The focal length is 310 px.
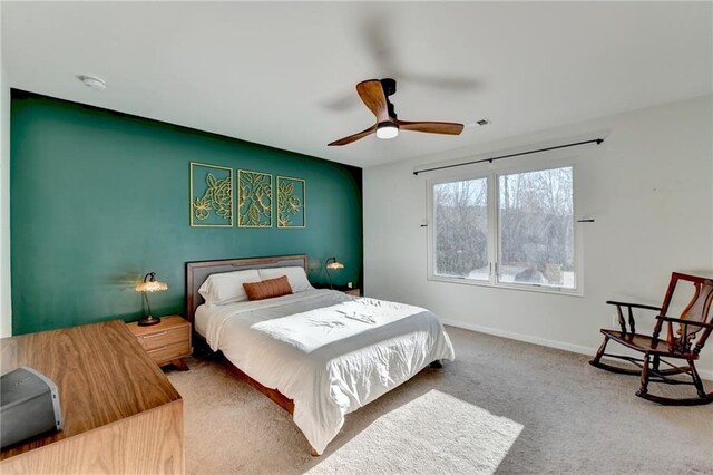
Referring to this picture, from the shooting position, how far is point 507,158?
12.9 feet

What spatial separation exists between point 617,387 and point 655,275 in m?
1.19

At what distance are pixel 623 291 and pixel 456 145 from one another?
251cm

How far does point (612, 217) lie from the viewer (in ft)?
10.6

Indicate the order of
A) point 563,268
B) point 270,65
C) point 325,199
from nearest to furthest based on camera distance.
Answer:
point 270,65, point 563,268, point 325,199

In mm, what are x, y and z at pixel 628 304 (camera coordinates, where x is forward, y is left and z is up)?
(2832, -2504, -620)

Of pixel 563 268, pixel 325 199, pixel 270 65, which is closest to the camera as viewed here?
pixel 270 65

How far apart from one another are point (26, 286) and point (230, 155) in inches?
90.5

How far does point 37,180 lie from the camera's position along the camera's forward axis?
2.69 m

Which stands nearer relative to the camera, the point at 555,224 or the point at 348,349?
the point at 348,349

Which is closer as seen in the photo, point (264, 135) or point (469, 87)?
point (469, 87)

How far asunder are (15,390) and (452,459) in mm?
2060

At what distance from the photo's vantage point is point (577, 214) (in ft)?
11.3

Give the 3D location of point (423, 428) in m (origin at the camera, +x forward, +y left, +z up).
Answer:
(2.17, -0.48, -1.35)

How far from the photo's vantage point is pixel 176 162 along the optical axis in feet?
11.5

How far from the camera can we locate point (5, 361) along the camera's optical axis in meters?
1.21

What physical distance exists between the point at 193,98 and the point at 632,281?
4.60m

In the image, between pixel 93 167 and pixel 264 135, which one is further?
pixel 264 135

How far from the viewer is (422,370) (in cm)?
307

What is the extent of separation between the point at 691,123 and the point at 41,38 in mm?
5112

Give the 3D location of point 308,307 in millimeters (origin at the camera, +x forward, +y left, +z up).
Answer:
(3326, 523, -752)

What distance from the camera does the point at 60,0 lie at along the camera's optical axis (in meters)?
1.60

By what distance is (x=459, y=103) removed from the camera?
9.46ft
